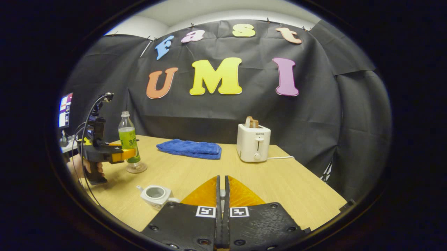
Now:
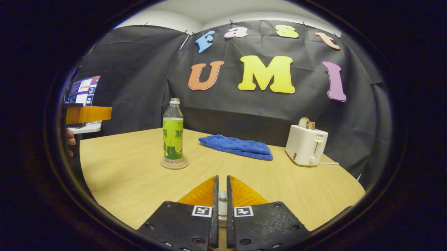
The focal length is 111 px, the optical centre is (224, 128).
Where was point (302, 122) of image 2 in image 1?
[247, 121]
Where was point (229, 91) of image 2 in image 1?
[182, 97]
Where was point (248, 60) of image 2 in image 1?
[198, 64]
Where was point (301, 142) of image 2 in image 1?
[243, 141]
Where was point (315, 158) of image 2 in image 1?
[259, 155]
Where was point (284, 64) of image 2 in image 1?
[232, 66]
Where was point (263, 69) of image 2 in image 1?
[212, 73]
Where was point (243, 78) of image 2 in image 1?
[193, 83]
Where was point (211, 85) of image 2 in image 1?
[166, 92]
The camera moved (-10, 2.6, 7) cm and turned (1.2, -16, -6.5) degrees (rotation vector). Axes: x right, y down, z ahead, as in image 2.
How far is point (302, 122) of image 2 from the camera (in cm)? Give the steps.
Same point in image 1: (247, 121)
Lens distortion: too large to triangulate
Estimated depth ≈ 44.2 cm
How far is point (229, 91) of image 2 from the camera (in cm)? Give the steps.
Same point in image 1: (182, 97)
Lens distortion: too large to triangulate
Estimated depth ≈ 70.5 cm
